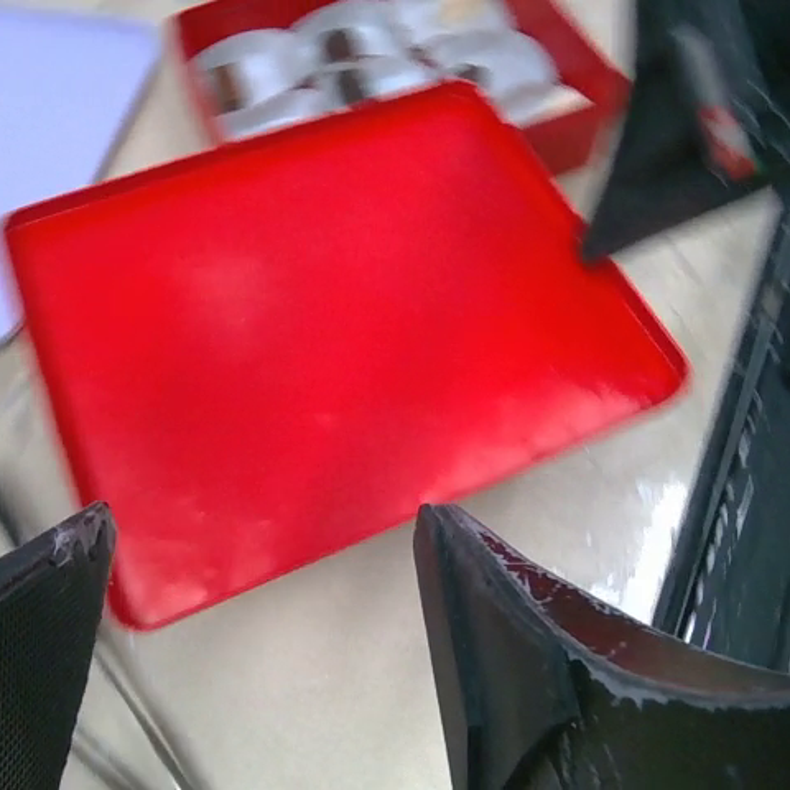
> The red lid: still ahead of the fingertips after they advance 30 centimetres in the direction they face? Write 1 for yes and 0 for no.
0
> How far forward until the jaws are level with the red box at (565, 135)? Tell me briefly.
34.6 centimetres.
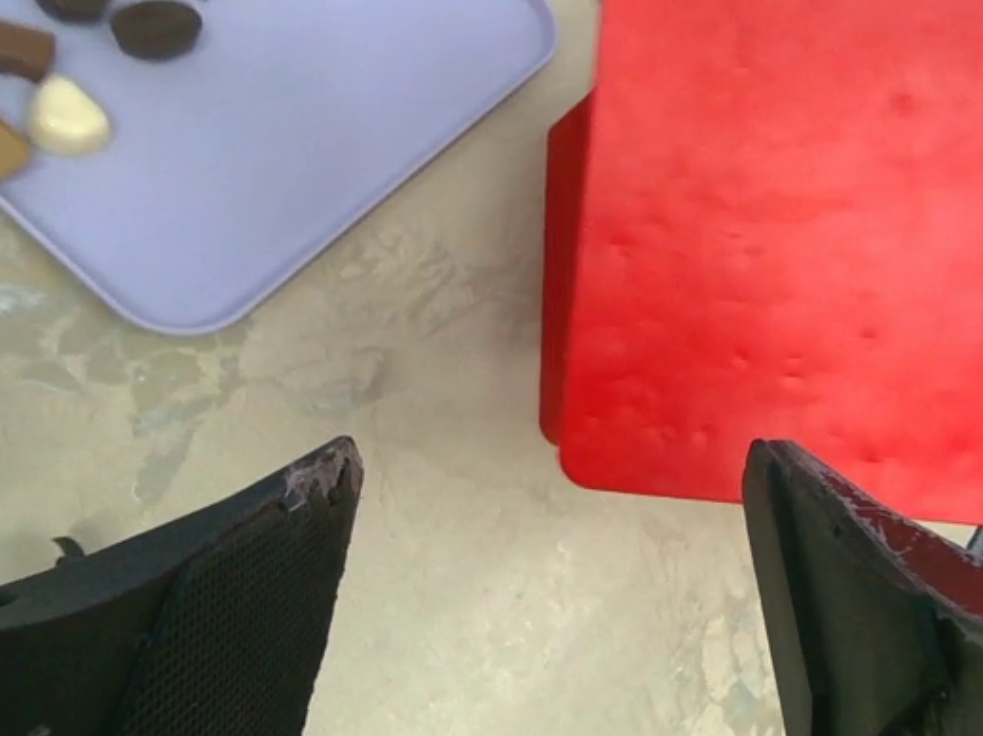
> The lavender tray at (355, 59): still ahead of the fingertips after they advance 60 centimetres in the direction they face? Write 1 for yes and 0 for no.
0
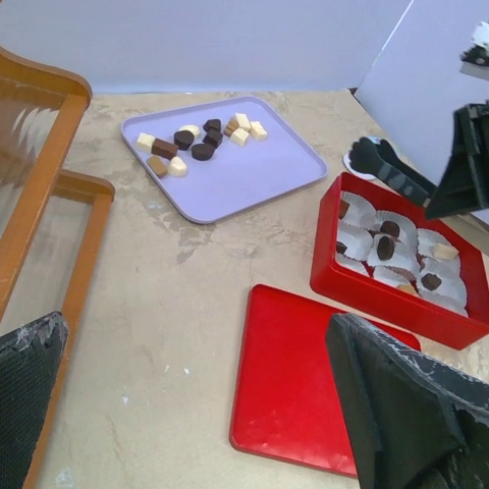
> The red box at (337, 282): still ahead of the fingertips after they advance 40 centimetres in the direction they face? Write 1 for yes and 0 for no.
0
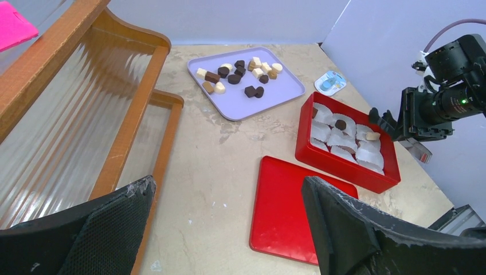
> The red box at (319, 158): still ahead of the fingertips after they advance 50 centimetres in the direction they face? Write 1 for yes and 0 for no.
0
